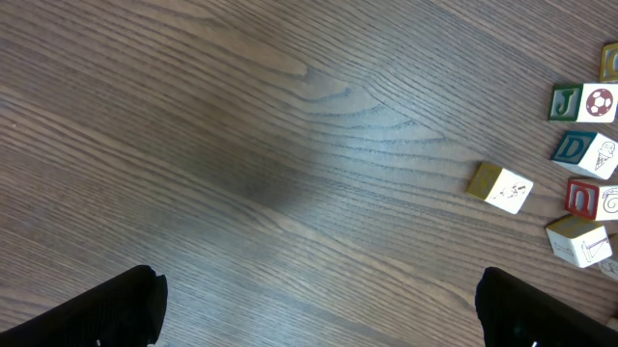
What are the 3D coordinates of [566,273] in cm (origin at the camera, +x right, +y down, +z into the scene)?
(25.1, 9.7, 30.4)

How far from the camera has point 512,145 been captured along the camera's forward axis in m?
0.277

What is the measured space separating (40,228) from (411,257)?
0.329 meters

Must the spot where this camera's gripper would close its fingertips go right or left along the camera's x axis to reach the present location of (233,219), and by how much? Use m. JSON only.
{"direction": "left", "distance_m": 0.067}

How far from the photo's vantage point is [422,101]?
0.265m

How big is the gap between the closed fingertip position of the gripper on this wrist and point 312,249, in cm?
19.2

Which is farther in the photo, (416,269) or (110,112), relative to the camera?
(416,269)

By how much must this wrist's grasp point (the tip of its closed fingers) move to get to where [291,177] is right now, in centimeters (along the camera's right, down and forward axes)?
(-1.6, -3.1, 17.5)

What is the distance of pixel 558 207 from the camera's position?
29.1cm

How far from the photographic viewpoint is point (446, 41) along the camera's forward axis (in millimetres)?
257

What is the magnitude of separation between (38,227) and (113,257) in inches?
2.61

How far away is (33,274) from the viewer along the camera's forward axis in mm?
273

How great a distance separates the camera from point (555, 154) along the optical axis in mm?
277

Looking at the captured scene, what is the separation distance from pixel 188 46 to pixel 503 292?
0.258 meters

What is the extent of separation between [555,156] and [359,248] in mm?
193

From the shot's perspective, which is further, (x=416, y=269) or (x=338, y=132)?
(x=416, y=269)

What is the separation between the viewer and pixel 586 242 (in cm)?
26.4

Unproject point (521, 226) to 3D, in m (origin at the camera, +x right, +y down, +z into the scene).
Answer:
(0.199, 0.049, 0.292)

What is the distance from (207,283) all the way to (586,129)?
1.211 feet

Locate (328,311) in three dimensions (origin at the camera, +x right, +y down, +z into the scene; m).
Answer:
(0.017, 0.131, 0.297)

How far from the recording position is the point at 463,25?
25.6 centimetres

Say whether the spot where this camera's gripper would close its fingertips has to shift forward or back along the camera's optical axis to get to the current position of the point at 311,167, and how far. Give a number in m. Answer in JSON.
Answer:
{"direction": "forward", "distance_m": 0.175}

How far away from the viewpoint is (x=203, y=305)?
288 millimetres

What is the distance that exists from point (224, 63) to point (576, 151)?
0.299 meters

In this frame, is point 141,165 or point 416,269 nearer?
point 141,165
